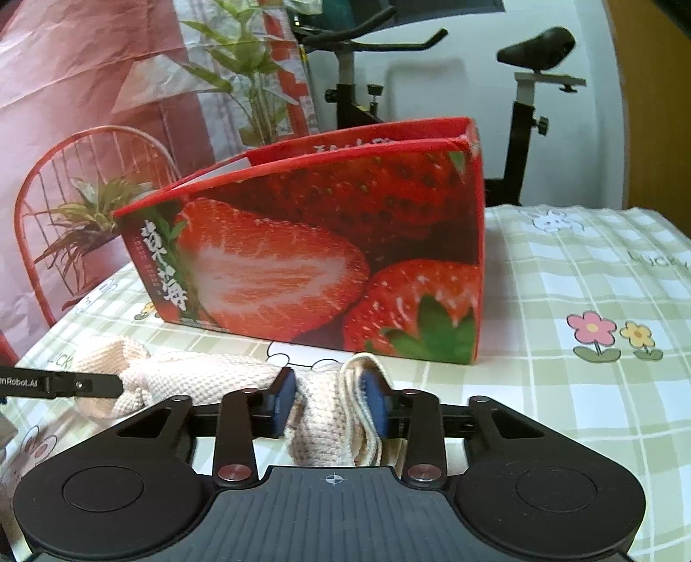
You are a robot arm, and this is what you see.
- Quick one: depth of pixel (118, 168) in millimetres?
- It's roughly 532 millimeters from the lens.
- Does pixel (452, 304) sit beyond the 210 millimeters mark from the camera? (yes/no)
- no
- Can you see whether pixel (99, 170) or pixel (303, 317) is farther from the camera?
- Pixel (99, 170) lies farther out.
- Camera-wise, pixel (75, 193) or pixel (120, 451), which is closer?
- Should be pixel (120, 451).
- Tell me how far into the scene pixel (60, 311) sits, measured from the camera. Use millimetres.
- About 494 millimeters from the camera.
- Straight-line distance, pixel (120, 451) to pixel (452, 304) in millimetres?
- Roughly 155 millimeters.
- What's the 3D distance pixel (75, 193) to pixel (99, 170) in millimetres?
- 70 millimeters
